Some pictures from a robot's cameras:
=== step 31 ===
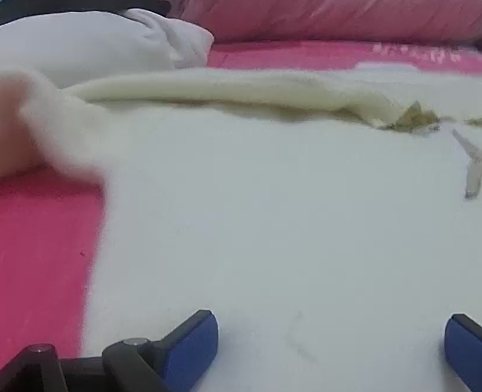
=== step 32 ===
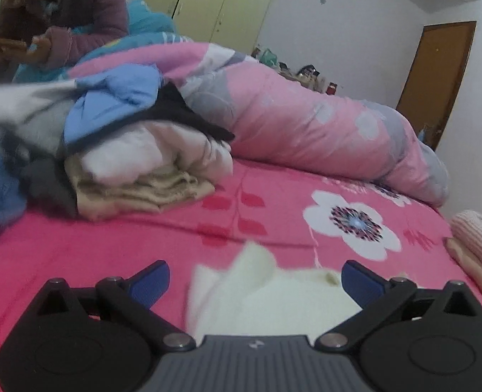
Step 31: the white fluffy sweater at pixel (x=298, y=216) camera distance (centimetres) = 21.1
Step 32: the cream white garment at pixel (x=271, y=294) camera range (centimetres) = 23.4
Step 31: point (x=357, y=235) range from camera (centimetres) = 19.7
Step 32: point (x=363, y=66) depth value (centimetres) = 219.0
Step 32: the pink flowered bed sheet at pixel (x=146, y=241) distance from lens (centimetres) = 28.7
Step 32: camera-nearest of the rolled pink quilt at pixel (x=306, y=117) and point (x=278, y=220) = point (x=278, y=220)
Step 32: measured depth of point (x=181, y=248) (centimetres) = 30.1
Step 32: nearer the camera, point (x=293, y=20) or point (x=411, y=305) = point (x=411, y=305)
